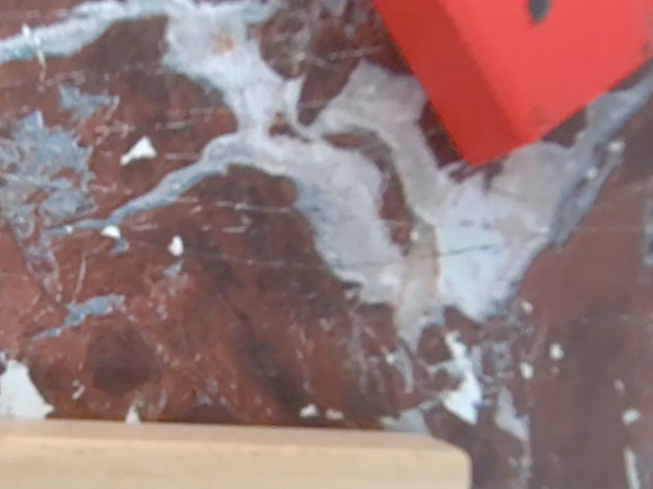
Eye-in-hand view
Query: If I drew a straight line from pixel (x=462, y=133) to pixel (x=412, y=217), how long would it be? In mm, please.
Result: 13 millimetres
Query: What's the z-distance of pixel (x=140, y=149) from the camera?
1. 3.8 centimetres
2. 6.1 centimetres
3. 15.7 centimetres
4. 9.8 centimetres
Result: 4
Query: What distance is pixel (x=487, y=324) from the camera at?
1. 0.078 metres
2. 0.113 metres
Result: 2
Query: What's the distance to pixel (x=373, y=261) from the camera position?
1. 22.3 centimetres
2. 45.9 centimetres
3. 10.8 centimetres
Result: 3
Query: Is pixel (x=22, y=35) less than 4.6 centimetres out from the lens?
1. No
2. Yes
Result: 1
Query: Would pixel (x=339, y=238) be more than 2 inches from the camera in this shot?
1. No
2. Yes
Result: 2
